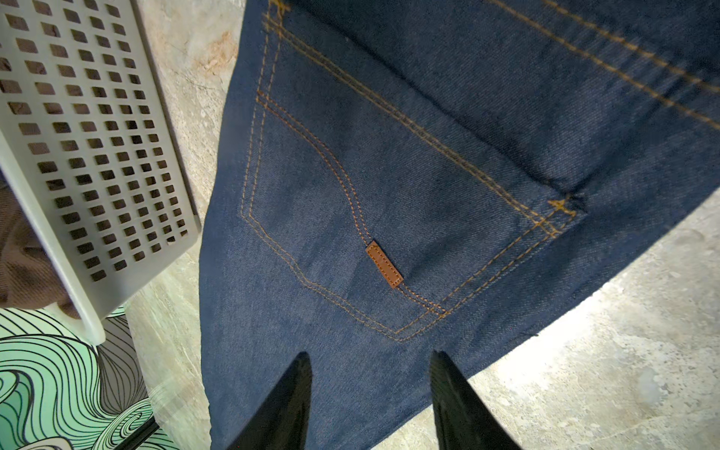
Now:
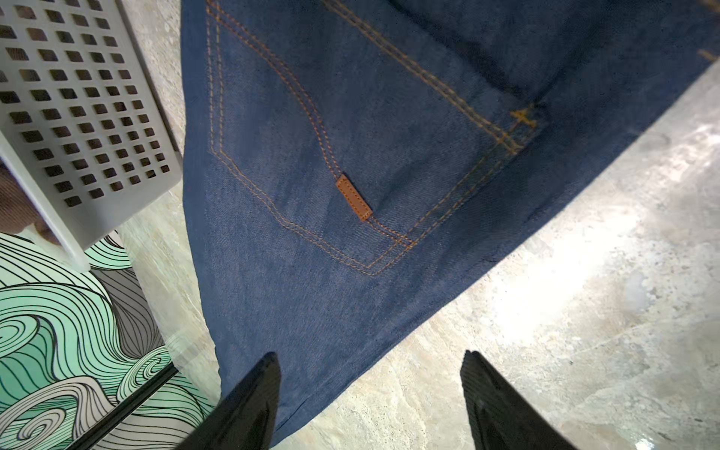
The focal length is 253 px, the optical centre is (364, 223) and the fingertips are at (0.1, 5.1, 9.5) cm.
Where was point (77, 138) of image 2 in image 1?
[110, 214]
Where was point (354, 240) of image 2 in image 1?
[382, 305]
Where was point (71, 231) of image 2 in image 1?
[92, 304]
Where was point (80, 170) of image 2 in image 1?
[109, 244]
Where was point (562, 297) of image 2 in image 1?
[579, 385]
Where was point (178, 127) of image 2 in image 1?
[200, 194]
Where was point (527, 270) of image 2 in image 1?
[543, 356]
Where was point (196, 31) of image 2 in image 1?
[241, 113]
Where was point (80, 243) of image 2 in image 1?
[98, 315]
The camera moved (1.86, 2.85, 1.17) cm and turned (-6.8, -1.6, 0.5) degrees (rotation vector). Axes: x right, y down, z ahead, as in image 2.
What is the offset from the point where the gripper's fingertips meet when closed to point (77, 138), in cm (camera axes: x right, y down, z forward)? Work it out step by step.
In image 1: (110, 214)
Lens distortion: small, but non-square pixels can throw off triangulation
Estimated depth: about 17.5 cm
Right of the camera: about -20.0 cm
Down from the camera: about -5.5 cm
From the fingertips = (right, down, depth) - fingertips = (-20.0, -5.5, 17.5) - (0.1, 5.1, 9.5) = (-20.1, -10.6, 8.0) cm
Between the fingers? no
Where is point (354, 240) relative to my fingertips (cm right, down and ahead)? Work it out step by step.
In image 1: (382, 305)
Lens distortion: small, but non-square pixels can throw off triangulation
Estimated depth: about 16.2 cm
Right of the camera = (x - centre x) * depth / focal length = (354 - 364) * 16.2 / 253 = -0.6 cm
Down from the camera = (y - centre y) * depth / focal length = (240 - 223) * 16.2 / 253 = 1.1 cm
From the fingertips = (right, down, depth) - fingertips = (-0.6, 1.1, 16.2) - (0.1, 5.1, 9.5) = (-0.7, -4.0, 6.7) cm
Between the fingers? no
